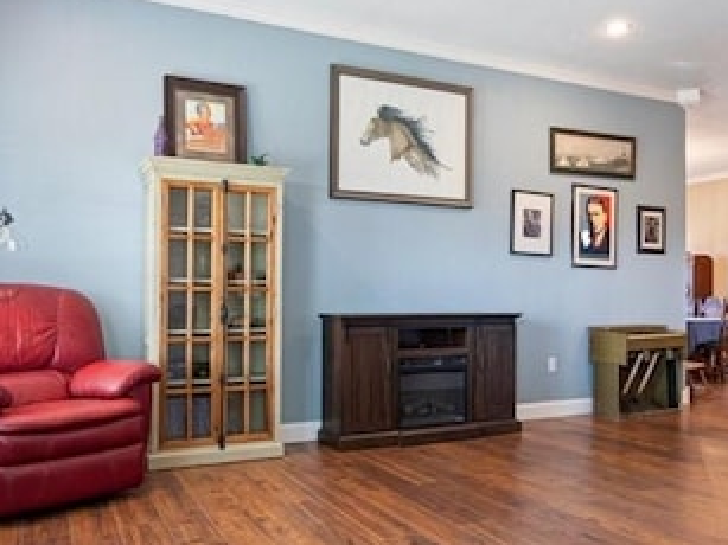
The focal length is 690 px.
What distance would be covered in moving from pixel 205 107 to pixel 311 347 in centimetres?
173

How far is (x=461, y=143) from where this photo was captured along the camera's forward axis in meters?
5.36

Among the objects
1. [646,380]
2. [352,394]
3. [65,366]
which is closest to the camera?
[65,366]

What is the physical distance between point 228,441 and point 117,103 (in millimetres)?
2172

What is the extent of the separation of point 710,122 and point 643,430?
3.97m

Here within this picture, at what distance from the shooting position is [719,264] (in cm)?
1014

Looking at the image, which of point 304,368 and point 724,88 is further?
point 724,88

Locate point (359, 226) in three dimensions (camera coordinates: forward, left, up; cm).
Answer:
(497, 2, 33)

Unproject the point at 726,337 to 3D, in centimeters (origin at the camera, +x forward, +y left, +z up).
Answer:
(861, -470, -85)

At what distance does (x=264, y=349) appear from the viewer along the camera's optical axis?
4.29m

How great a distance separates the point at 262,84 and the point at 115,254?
58.4 inches

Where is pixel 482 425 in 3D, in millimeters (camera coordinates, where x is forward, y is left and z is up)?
(4886, -866, -1113)

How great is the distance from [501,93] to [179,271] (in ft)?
9.92

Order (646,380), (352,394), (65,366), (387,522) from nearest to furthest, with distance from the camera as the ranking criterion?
(387,522) → (65,366) → (352,394) → (646,380)

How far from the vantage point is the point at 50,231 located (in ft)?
13.6

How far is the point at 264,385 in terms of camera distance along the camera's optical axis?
14.0 ft

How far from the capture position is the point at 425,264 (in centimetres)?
523

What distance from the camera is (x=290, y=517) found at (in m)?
3.05

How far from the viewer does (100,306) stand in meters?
4.23

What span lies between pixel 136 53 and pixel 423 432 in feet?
10.0

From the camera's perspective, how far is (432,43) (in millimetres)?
5237

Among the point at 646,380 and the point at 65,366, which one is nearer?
the point at 65,366

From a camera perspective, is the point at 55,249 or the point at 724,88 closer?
the point at 55,249
